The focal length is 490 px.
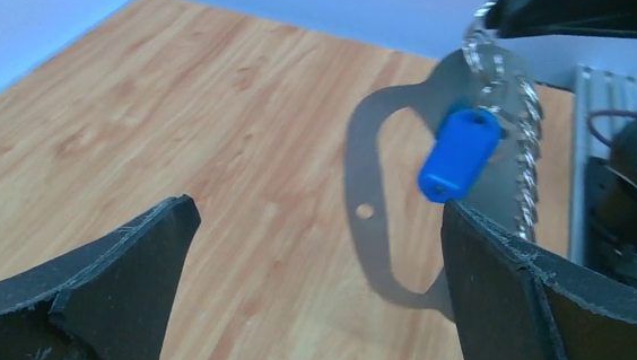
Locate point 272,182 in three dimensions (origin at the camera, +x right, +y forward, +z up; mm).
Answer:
(-50, 539, -2)

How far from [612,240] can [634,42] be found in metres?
0.347

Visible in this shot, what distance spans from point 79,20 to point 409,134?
53.7 cm

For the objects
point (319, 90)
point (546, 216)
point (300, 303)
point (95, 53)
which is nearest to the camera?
point (300, 303)

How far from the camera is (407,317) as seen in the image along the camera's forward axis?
435 mm

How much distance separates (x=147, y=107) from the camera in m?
0.616

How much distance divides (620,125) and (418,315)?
0.398 m

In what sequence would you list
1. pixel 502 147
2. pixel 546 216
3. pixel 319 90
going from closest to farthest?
1. pixel 502 147
2. pixel 546 216
3. pixel 319 90

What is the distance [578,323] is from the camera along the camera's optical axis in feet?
0.238

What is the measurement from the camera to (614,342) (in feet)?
0.208

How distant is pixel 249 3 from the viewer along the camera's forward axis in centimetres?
84.8

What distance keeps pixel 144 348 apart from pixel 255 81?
0.577 metres

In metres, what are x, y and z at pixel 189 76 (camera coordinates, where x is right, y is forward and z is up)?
(-0.178, 0.665, 0.144)

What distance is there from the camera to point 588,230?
1.631 feet

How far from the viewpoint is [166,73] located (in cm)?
66.6

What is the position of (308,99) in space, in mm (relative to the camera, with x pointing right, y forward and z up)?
(-13, 638, 106)

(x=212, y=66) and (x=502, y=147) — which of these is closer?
(x=502, y=147)

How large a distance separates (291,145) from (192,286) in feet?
0.682

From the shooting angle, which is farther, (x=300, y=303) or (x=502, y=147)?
(x=300, y=303)

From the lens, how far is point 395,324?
1.413 feet

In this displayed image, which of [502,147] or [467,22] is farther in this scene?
[467,22]

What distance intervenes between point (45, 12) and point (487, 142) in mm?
703

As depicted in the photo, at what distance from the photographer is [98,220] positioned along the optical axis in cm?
49.3
